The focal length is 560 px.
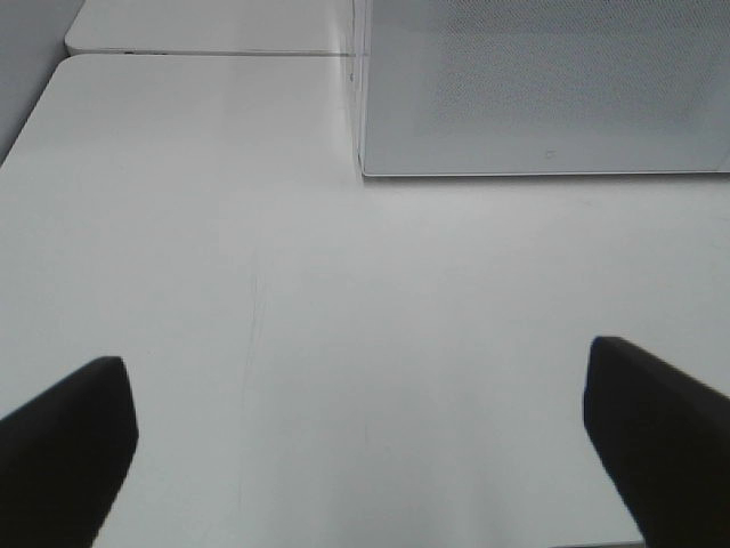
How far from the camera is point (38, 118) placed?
2.006ft

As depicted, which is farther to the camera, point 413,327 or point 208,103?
point 208,103

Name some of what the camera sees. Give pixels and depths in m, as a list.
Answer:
- microwave (548,91): 0.484 m

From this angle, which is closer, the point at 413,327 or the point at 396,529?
the point at 396,529

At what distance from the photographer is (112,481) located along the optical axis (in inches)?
4.36

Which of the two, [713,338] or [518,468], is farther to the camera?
[713,338]

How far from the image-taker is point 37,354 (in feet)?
1.368

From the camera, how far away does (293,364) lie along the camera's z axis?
0.417 m

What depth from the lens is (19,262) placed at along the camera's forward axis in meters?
0.476

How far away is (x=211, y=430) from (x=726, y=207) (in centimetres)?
51.0

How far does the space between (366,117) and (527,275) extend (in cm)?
19.5

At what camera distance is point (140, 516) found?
0.344 m

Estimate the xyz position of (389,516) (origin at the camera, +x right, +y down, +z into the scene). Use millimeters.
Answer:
(16, 164, 348)

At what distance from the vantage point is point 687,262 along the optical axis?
500 millimetres

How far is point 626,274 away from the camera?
48.7 cm

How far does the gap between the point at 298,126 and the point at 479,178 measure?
0.672ft

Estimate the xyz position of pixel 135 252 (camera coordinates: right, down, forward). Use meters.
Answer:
(-0.196, 0.003, 0.487)

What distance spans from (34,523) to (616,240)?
513 millimetres
